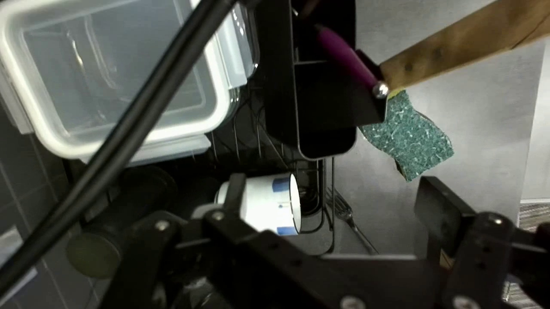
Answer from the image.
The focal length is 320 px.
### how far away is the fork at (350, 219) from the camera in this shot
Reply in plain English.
48.3 cm.

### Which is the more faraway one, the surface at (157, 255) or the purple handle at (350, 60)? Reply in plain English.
Farther: the purple handle at (350, 60)

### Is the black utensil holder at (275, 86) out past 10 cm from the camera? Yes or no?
yes

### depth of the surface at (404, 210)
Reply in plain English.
Close to 47.1 cm.

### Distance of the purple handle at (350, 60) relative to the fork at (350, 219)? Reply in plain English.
approx 30.4 cm

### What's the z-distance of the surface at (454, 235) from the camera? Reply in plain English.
The depth is 12.8 cm.

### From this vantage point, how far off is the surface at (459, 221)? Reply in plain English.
Estimated at 12.6 cm.

